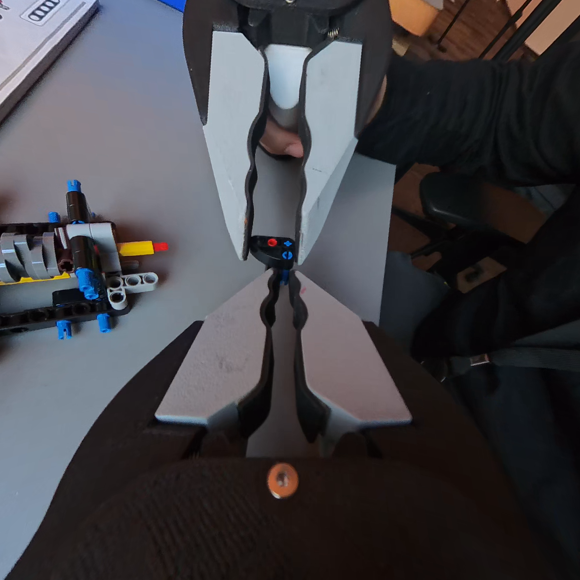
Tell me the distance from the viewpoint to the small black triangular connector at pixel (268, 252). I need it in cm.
13.3 centimeters
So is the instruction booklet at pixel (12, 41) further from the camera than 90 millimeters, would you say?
yes
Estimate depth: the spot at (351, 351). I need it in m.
0.083 meters
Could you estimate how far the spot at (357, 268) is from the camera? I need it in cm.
21.5 centimeters
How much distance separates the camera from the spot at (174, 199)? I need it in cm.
18.1 centimeters
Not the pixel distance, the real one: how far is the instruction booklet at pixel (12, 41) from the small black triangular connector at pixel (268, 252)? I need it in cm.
23.9 centimeters
